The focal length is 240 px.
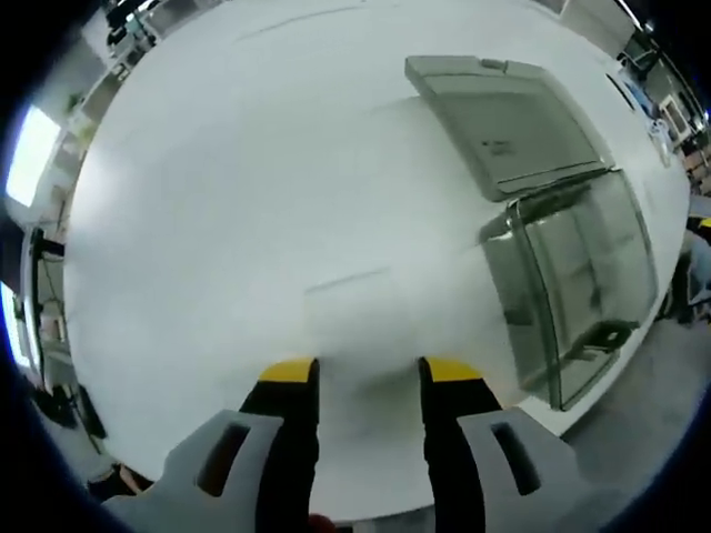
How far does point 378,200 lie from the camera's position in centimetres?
14.0

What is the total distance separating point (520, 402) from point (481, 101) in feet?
0.700

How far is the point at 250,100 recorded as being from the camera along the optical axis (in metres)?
0.162

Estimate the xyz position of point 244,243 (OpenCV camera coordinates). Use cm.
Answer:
(-7.7, -1.0, 13.8)

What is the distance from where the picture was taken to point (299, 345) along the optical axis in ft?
0.415

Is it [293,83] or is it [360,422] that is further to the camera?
[293,83]

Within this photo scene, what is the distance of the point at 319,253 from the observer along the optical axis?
0.135 metres

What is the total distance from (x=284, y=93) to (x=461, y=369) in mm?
234

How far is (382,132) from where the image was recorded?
0.149 metres

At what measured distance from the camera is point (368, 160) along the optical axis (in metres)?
0.145

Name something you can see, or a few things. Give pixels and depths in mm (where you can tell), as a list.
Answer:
- bare white desk [244, 200]: 143 mm
- clear plastic fixture box [579, 289]

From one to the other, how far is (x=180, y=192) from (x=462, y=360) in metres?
0.244

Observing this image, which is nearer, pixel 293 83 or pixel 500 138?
pixel 500 138

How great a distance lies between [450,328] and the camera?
126 millimetres

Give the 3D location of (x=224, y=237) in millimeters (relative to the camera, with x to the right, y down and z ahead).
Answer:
(-95, -15, 139)

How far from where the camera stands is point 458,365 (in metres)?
0.094

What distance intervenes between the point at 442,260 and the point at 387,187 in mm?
56
